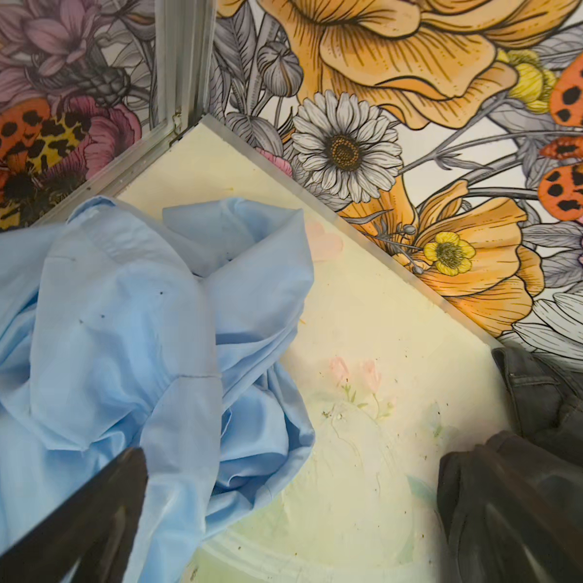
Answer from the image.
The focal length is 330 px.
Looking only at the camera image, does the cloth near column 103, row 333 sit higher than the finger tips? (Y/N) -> Y
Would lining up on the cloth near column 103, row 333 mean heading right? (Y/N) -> N
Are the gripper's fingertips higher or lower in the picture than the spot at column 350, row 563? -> higher
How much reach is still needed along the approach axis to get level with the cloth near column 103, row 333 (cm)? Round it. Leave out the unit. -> 8
